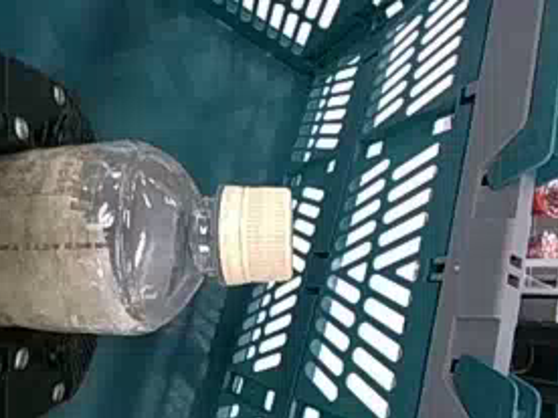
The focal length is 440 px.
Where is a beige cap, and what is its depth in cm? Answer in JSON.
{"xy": [257, 235], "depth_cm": 13.8}
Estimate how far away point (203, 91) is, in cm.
37.8
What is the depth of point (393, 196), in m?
0.25
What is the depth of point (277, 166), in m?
0.41
